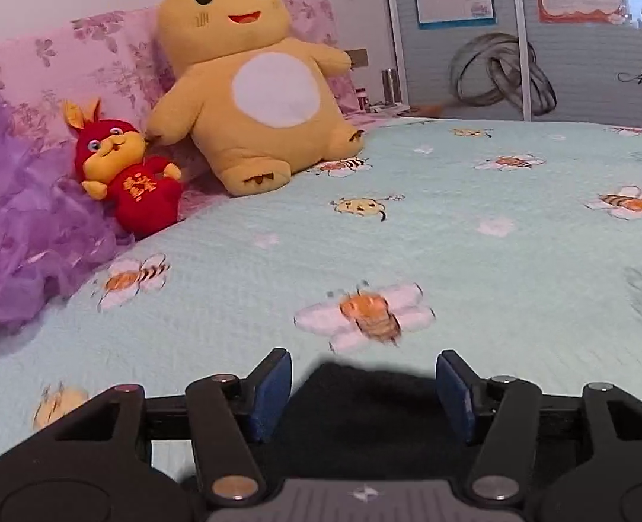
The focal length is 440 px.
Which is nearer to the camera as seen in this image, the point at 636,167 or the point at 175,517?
the point at 175,517

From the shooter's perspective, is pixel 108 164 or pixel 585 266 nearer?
pixel 585 266

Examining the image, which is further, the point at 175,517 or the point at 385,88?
the point at 385,88

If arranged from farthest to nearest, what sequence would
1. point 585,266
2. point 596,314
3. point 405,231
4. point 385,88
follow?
point 385,88 → point 405,231 → point 585,266 → point 596,314

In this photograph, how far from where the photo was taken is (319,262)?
591 millimetres

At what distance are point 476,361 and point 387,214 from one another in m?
0.378

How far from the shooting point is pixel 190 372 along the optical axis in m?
0.428

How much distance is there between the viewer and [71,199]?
744 millimetres

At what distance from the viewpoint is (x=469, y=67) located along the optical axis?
1.956 meters

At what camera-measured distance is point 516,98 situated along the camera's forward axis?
1.888 metres

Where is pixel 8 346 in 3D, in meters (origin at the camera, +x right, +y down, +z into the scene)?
(-0.461, 0.123, 0.517)

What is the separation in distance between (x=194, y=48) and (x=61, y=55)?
1.069 feet

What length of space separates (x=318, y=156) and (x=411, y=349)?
75.2 cm

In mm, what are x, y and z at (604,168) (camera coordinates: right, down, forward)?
(547, -181, 715)

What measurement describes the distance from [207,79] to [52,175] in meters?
0.403

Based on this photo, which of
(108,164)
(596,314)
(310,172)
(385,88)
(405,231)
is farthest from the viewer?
(385,88)

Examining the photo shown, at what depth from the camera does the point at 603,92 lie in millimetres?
1627

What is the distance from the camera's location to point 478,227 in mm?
594

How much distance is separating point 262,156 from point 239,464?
943mm

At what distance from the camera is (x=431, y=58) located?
80.49 inches

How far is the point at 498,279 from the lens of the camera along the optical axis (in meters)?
0.470

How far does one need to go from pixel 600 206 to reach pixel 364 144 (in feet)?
2.341

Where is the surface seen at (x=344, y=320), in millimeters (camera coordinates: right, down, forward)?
(24, 63, 461)
